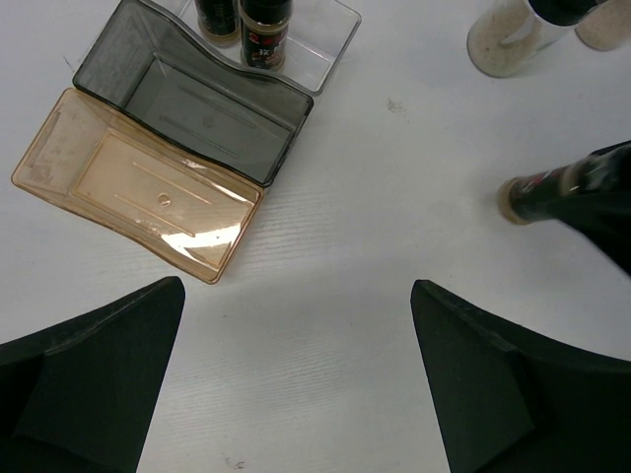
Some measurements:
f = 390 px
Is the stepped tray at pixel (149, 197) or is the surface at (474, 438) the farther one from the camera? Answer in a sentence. Comparing how far the stepped tray at pixel (149, 197) and the surface at (474, 438) are from the camera, the farther is the stepped tray at pixel (149, 197).
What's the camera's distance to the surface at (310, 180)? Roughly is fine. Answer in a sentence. In camera coordinates, the surface at (310, 180) has a depth of 35 centimeters.
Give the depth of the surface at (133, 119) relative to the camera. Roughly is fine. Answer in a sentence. From where the picture was taken, the surface at (133, 119) is about 28 centimeters away.
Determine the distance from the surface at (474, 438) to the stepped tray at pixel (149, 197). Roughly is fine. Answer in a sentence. A string stretched from the surface at (474, 438) to the stepped tray at pixel (149, 197) would measure 31 centimeters.
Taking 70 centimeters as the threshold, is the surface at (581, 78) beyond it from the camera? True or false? False
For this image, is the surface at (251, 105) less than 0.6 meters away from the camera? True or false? True
